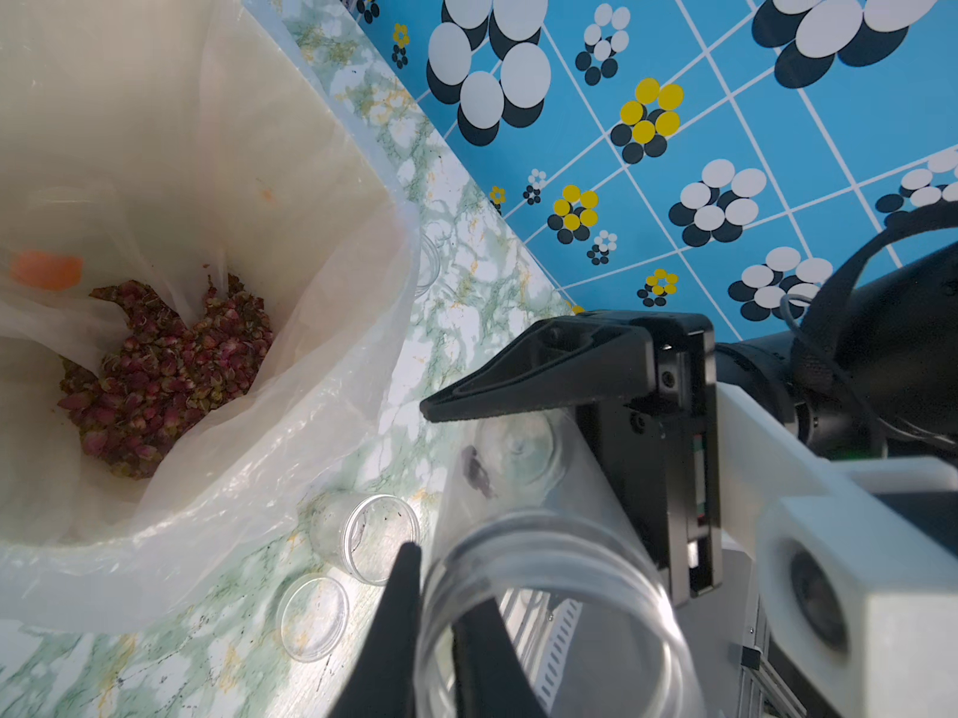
Planning a pinch grasp on the small lid @ <312, 607>: how wide is it (metres)?

0.067 meters

Range to the small lid @ <312, 607> (metres)?

0.391 meters

